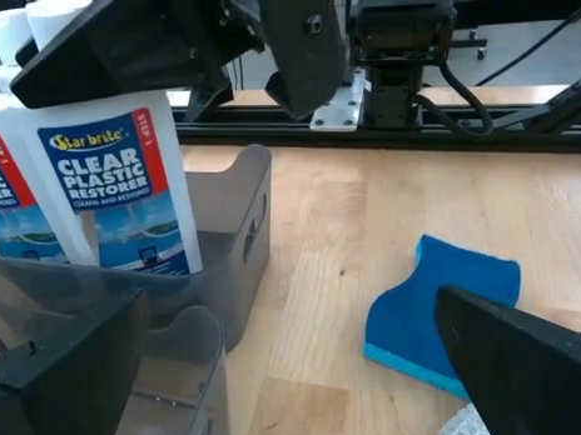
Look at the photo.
- After a quarter turn to the left, which edge would the blue sponge be closer to, the top or bottom?
= top
- In the camera image, which way does the gripper travel when it goes straight from the blue sponge over to the white bottle @ [102, 141]: left or right?
= left
- With a dark bar growing down from the image's top, would the blue sponge stay uncovered longer than the white bottle @ [102, 141]?
= yes
